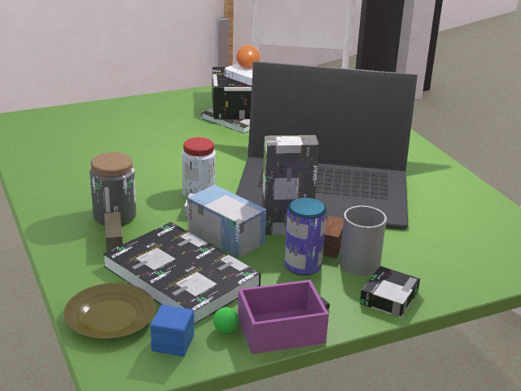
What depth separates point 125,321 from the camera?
1300 mm

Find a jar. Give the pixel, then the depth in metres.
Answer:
(112, 186), 1.503 metres

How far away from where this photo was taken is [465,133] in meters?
4.148

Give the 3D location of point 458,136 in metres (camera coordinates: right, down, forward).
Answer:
(0.988, -0.294, 4.120)

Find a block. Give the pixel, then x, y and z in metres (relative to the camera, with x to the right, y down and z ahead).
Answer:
(333,236), at (0.129, 0.073, 1.464)

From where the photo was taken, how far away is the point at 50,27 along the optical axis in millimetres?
3706

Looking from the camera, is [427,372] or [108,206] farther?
[427,372]

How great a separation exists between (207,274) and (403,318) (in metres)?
0.329

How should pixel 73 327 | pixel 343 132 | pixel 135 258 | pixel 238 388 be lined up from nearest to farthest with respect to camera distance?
1. pixel 73 327
2. pixel 135 258
3. pixel 343 132
4. pixel 238 388

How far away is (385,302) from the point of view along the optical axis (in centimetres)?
134.0

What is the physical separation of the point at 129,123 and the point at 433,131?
2.507 metres

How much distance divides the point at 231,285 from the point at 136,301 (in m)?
0.156

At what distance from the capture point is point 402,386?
99.42 inches

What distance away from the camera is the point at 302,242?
139.6cm

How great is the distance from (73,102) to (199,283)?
2766mm

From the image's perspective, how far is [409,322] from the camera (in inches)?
52.36

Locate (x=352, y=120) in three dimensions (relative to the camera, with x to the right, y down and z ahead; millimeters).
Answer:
(193, -159, 1741)

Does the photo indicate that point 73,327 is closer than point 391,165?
Yes

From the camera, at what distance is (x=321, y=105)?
1739mm
